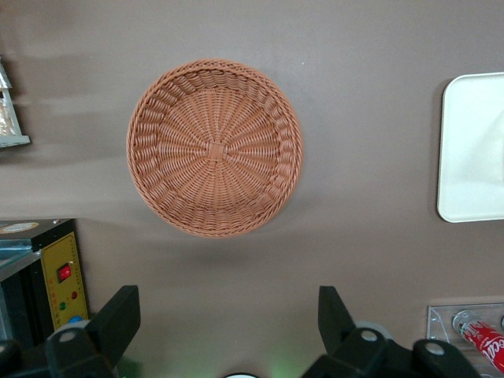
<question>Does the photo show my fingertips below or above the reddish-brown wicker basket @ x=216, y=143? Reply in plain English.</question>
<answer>In the photo, the fingertips are below the reddish-brown wicker basket @ x=216, y=143.</answer>
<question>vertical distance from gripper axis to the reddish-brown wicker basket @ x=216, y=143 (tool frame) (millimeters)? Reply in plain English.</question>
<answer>The TCP, moving up or down in the tool frame to center on the reddish-brown wicker basket, needs to go 75 mm up.</answer>
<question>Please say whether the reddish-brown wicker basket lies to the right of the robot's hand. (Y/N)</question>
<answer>N.</answer>
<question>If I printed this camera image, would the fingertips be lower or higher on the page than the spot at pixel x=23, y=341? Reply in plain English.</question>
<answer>The fingertips are higher in the camera image.</answer>
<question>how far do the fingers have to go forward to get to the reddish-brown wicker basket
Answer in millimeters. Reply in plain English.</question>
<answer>The along-axis distance from the fingertips to the reddish-brown wicker basket works out to 399 mm.</answer>
